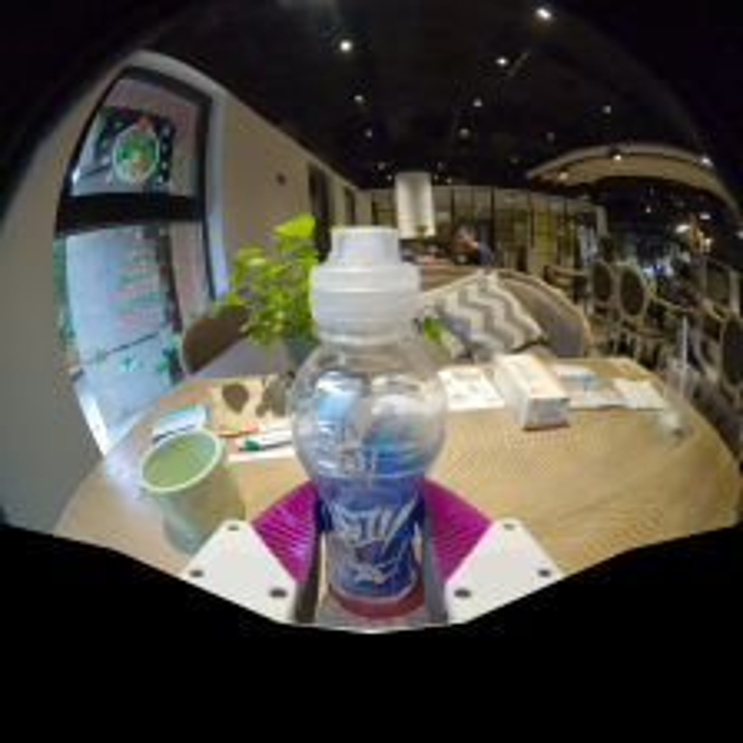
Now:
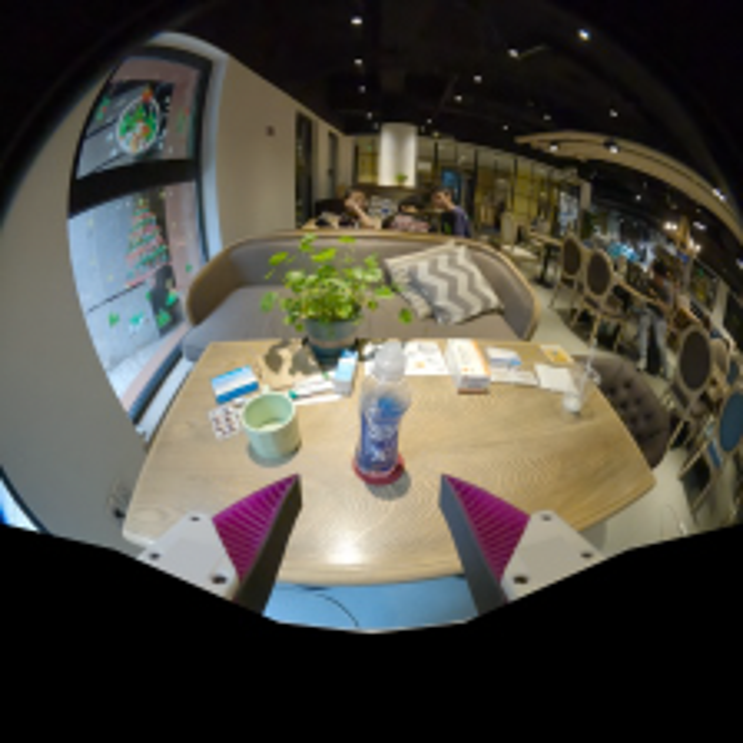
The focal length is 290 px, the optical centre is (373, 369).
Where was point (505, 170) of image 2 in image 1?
[522, 211]
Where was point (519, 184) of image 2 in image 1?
[536, 222]
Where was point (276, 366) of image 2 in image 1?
[241, 403]
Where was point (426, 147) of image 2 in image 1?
[442, 197]
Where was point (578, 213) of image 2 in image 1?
[597, 244]
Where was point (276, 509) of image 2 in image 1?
on the gripper
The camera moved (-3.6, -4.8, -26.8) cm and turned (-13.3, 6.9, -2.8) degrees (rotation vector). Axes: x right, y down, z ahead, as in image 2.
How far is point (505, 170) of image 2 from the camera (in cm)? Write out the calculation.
Match in image 1: (522, 211)
Lens distortion: too large to triangulate
Depth by eye ≈ 486.8 cm
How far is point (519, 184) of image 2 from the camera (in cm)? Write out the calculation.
Match in image 1: (536, 222)
Lens distortion: too large to triangulate
Depth by eye ≈ 500.7 cm
